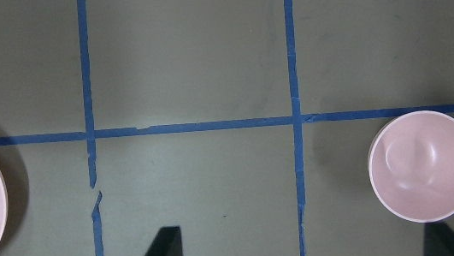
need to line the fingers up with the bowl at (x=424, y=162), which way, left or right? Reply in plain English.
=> In this image, the bowl at (x=424, y=162) sits on the gripper's right.
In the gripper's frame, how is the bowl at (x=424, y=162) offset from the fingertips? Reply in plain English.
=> The hand-frame displacement from the fingertips to the bowl at (x=424, y=162) is 0.166m right, 0.059m down and 0.304m forward.
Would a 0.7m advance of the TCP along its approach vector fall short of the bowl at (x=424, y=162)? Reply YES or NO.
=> NO
